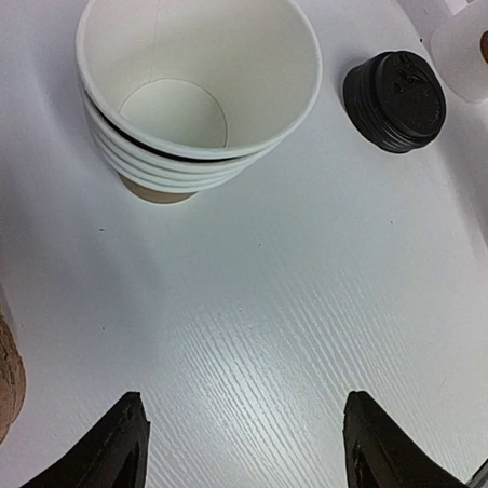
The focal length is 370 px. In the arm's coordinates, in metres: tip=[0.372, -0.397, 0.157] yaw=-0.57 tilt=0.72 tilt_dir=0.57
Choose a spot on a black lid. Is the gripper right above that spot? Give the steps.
Black lid: at (394, 102)
Where the gripper would land: (172, 345)
Gap right in the image ≈ 0.161 m
Gap up in the image ≈ 0.185 m
Image right, in the arm's axes = (cos(yaw), sin(yaw)) = (cos(-0.57), sin(-0.57)) = (0.842, -0.540)
Image up, in the arm's axes = (-sin(yaw), cos(yaw)) = (0.540, 0.842)
Move = gap right × image right + gap up × image up = 0.161 × (0.842, -0.540) + 0.185 × (0.540, 0.842) = (0.235, 0.069) m
Target = tip + move = (0.372, -0.397) + (0.235, 0.069) = (0.607, -0.328) m
Distance to move = √(0.235² + 0.069²) = 0.245 m
Lined up (within 0.02 m)? 0.245 ≥ 0.02, so no
